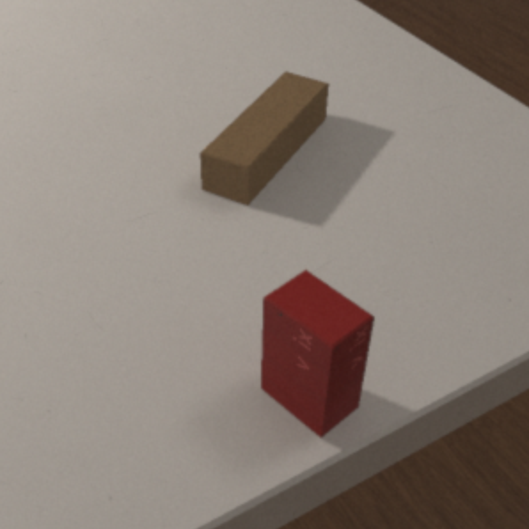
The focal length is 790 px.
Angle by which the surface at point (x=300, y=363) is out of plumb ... 0 degrees
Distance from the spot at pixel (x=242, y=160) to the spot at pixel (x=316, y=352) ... 146 millimetres
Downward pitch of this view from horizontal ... 42 degrees
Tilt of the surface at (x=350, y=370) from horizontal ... 90 degrees
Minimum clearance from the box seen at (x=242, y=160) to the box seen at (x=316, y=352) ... 105 millimetres
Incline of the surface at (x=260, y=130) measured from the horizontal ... 0 degrees
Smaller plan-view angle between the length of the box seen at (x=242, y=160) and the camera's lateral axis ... 62 degrees
